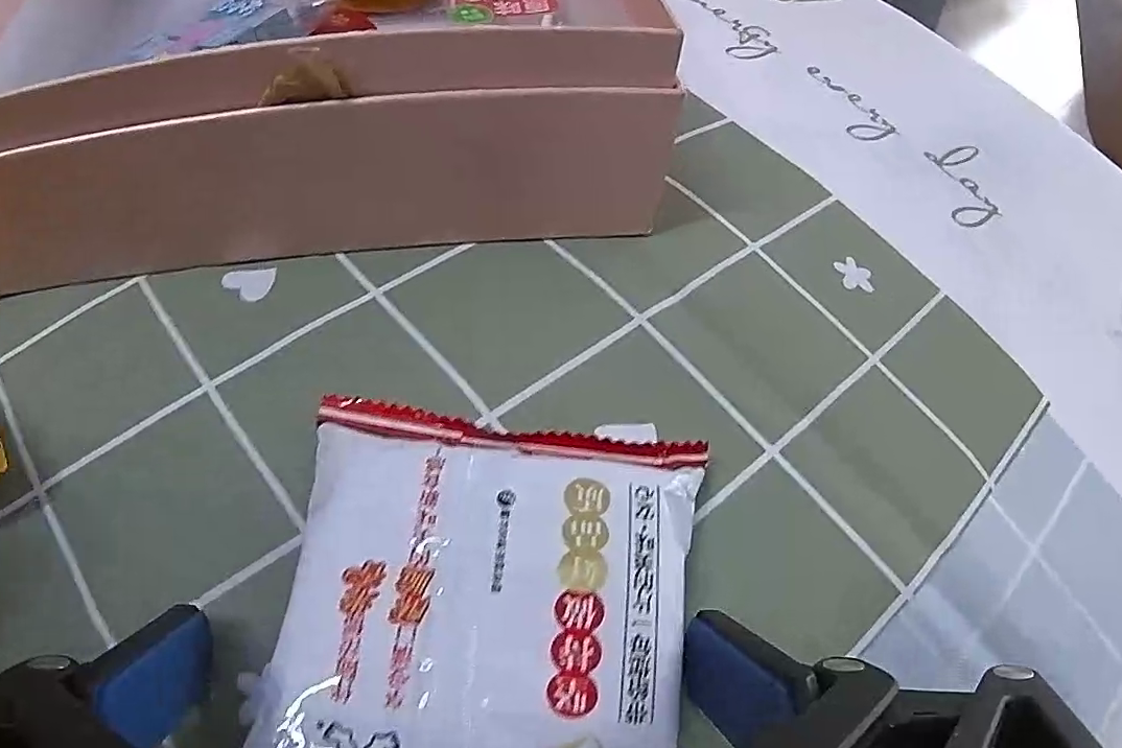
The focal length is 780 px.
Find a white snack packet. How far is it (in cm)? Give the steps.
Position in the image: (473, 667)
Edges: (285, 618), (680, 669)
Apparent span = √((680 − 285)² + (669 − 618)²) = 398 px
Actual span ≈ 7.4 cm
Distance from the camera = focal length × actual span ÷ apparent span = 780 × 7.4 ÷ 398 = 14.5 cm
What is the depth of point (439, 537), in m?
0.150
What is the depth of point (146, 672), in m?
0.101
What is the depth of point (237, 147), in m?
0.172
